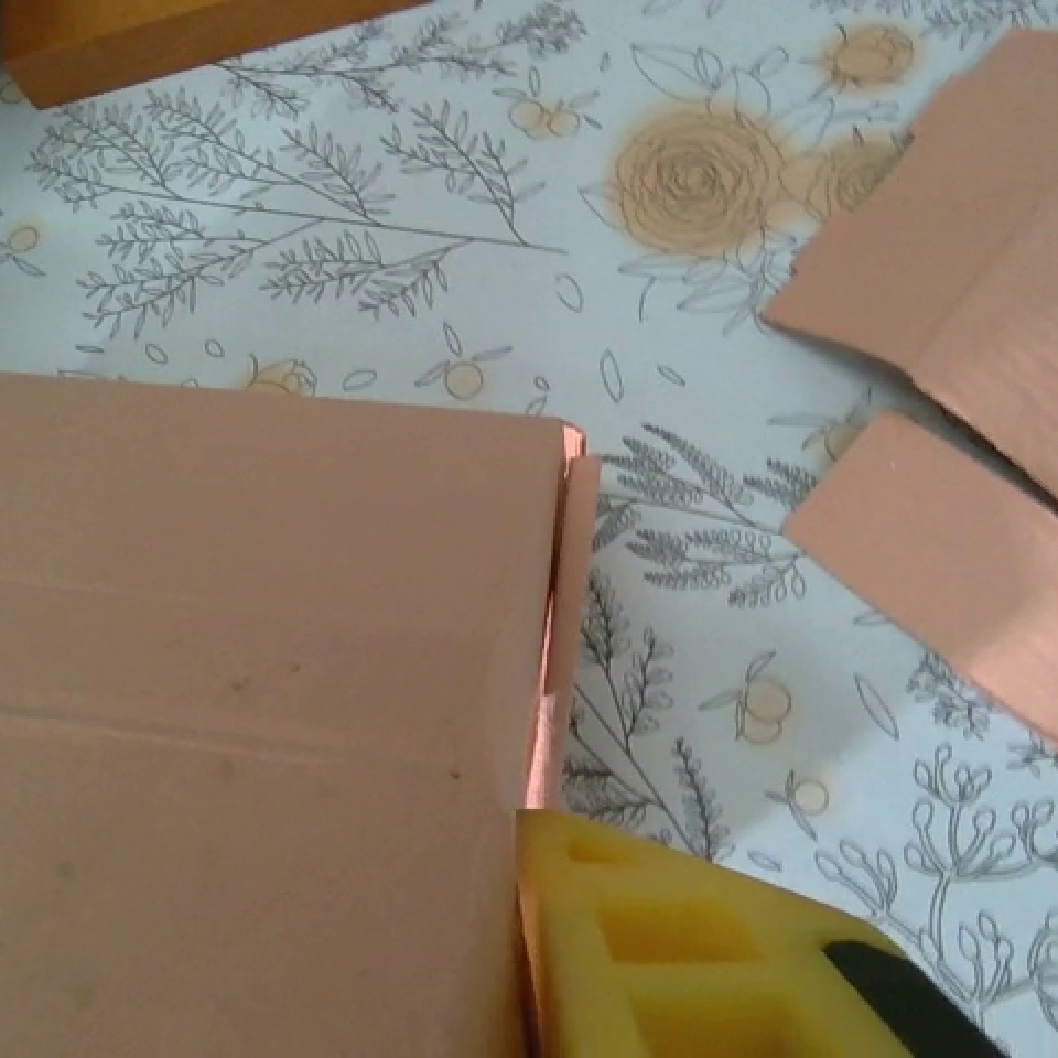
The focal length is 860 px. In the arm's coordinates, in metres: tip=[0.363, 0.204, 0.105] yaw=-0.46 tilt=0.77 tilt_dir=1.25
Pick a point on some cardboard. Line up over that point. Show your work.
Cardboard: at (997, 270)
Going straight down, the gripper lands at: (529, 834)
Error right in the image ≈ 0.102 m
Error up in the image ≈ 0.109 m
Image right, in the arm's axes = (cos(yaw), sin(yaw)) = (cos(-0.46), sin(-0.46)) = (0.896, -0.444)
Image up, in the arm's axes = (-sin(yaw), cos(yaw)) = (0.444, 0.896)
Move = error right × image right + error up × image up = 0.102 × (0.896, -0.444) + 0.109 × (0.444, 0.896) = (0.140, 0.052) m
Target = tip + move = (0.363, 0.204) + (0.140, 0.052) = (0.503, 0.256) m
Length of the move = √(0.140² + 0.052²) = 0.149 m
Lined up to begin with (within 0.02 m)? 0.149 ≥ 0.02, so no
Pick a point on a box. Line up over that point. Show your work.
Box: at (67, 49)
Going straight down, the gripper lands at: (529, 834)
Error right in the image ≈ -0.115 m
Error up in the image ≈ 0.203 m
Image right, in the arm's axes = (cos(yaw), sin(yaw)) = (cos(-0.46), sin(-0.46)) = (0.896, -0.444)
Image up, in the arm's axes = (-sin(yaw), cos(yaw)) = (0.444, 0.896)
Move = error right × image right + error up × image up = -0.115 × (0.896, -0.444) + 0.203 × (0.444, 0.896) = (-0.013, 0.233) m
Target = tip + move = (0.363, 0.204) + (-0.013, 0.233) = (0.350, 0.437) m
Length of the move = √((-0.013)² + 0.233²) = 0.233 m
Lined up to begin with (within 0.02 m)? 0.233 ≥ 0.02, so no
